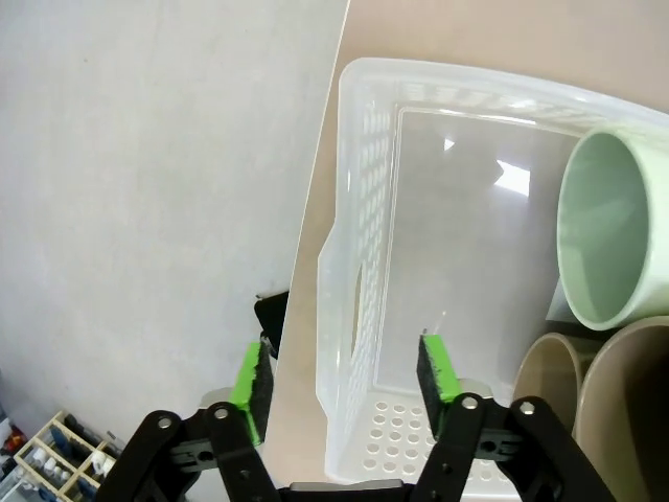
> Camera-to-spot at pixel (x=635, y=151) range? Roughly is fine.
0.1 m
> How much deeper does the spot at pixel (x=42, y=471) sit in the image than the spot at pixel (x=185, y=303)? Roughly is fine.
0.4 m
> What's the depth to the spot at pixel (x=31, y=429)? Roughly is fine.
2.8 m
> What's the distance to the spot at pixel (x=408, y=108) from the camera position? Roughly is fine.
0.2 m
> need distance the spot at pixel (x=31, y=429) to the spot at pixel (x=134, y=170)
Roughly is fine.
3.7 m
